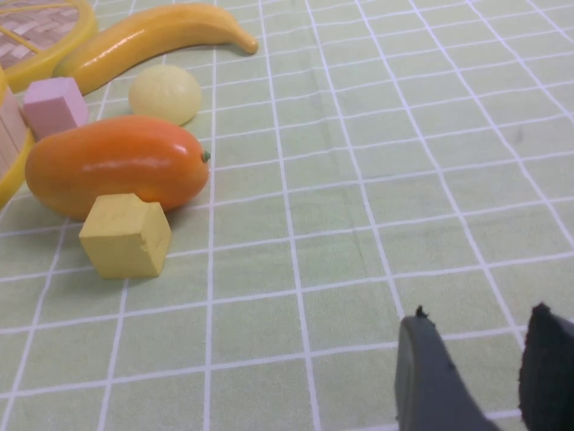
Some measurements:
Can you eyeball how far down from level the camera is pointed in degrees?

42 degrees

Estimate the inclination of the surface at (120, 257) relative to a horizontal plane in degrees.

88 degrees

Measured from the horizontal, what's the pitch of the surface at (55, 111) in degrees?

75 degrees

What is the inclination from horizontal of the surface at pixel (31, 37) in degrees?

8 degrees

